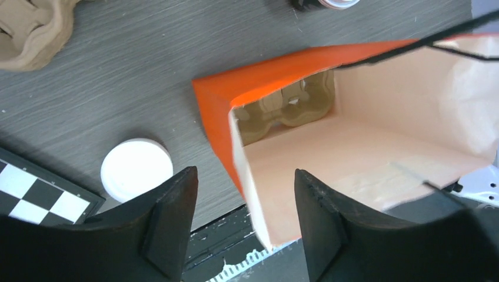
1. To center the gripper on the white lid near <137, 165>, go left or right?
left
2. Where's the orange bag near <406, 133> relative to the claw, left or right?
right
